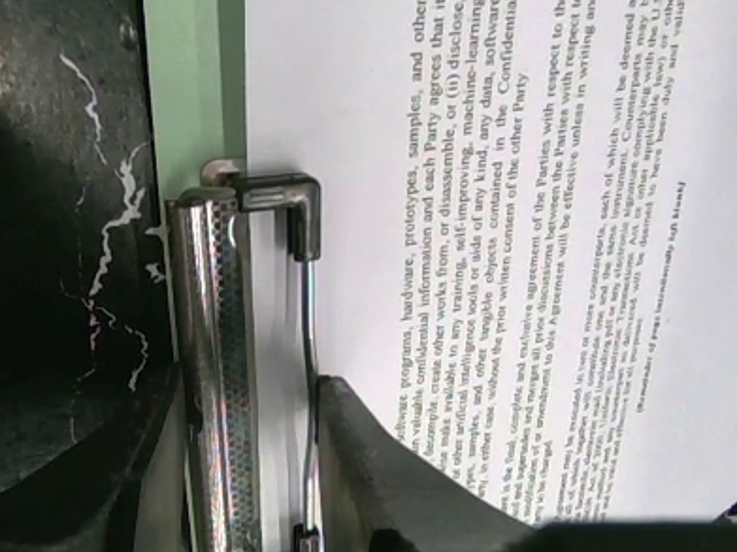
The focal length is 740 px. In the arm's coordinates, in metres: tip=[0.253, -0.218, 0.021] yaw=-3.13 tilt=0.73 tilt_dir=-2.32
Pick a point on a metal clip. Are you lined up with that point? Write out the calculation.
Metal clip: pixel (208, 223)
Where the gripper would land if lowered vertically: (250, 387)
Offset right in the picture ≈ -0.010 m
Offset up in the picture ≈ 0.036 m
Picture right, in the arm's axes = (cos(yaw), sin(yaw)) = (cos(-3.13), sin(-3.13)) = (-1.000, -0.012)
Picture up, in the arm's axes = (-sin(yaw), cos(yaw)) = (0.012, -1.000)
Move = offset right × picture right + offset up × picture up = -0.010 × (-1.000, -0.012) + 0.036 × (0.012, -1.000) = (0.010, -0.036) m
Target = tip + move = (0.253, -0.218) + (0.010, -0.036) = (0.263, -0.254) m
Distance to move = √(0.010² + (-0.036)²) = 0.037 m
Lined up (within 0.02 m)? 0.037 ≥ 0.02, so no
